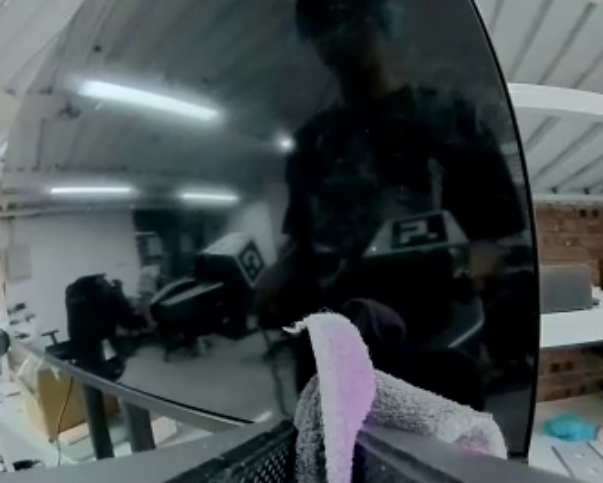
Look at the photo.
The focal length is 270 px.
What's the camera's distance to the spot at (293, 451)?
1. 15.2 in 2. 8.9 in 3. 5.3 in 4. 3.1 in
4.
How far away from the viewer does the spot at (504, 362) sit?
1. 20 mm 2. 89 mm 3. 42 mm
2.
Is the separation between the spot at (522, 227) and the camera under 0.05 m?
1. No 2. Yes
1.
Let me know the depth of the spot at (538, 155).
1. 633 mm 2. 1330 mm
1.
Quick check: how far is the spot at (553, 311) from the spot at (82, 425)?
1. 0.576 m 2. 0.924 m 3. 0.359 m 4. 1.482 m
4.
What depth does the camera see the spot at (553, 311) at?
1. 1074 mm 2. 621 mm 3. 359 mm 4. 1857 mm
3.
